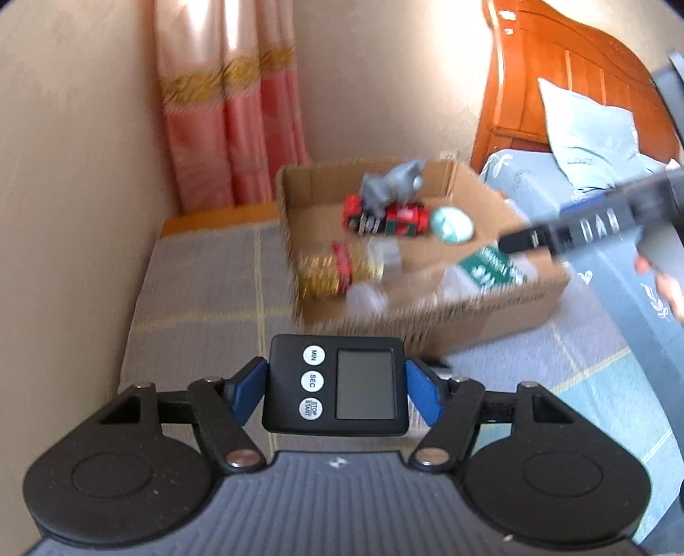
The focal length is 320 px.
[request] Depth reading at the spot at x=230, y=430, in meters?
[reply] 0.069 m.
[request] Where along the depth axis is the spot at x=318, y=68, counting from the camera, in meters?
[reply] 0.864 m.
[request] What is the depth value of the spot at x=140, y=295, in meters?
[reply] 0.311 m.
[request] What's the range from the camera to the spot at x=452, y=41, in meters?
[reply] 0.844 m.
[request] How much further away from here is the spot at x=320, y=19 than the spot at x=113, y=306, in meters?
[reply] 0.482 m.
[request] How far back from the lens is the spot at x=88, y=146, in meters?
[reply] 0.224 m.
